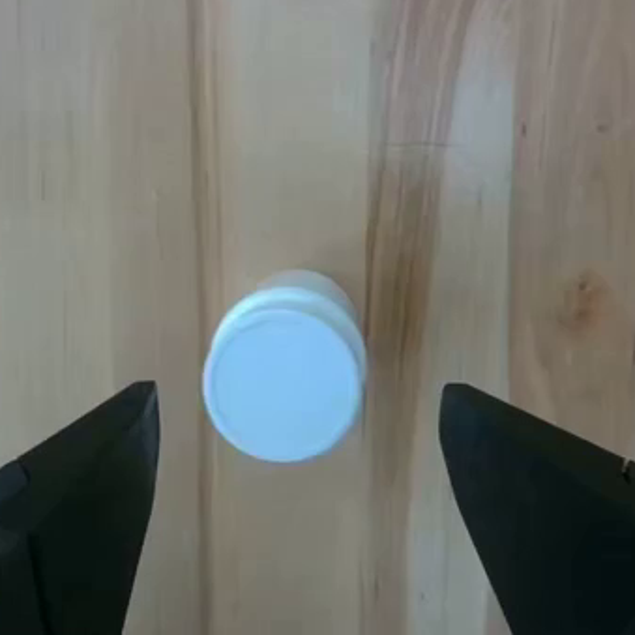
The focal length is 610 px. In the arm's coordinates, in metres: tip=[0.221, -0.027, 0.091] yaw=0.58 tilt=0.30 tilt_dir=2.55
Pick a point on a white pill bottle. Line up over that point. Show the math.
White pill bottle: pixel (283, 377)
Where the gripper would land: (307, 380)
Error right in the picture ≈ -0.005 m
Error up in the picture ≈ 0.001 m
Picture right, in the arm's axes = (cos(yaw), sin(yaw)) = (cos(0.58), sin(0.58)) = (0.836, 0.548)
Picture up, in the arm's axes = (-sin(yaw), cos(yaw)) = (-0.548, 0.836)
Move = error right · picture right + error up · picture up = -0.005 · (0.836, 0.548) + 0.001 · (-0.548, 0.836) = (-0.005, -0.002) m
Goal = tip + move = (0.221, -0.027) + (-0.005, -0.002) = (0.216, -0.029) m
Length of the move = √((-0.005)² + (-0.002)²) = 0.005 m
Lined up before the move (within 0.02 m)? 0.005 < 0.02, so yes
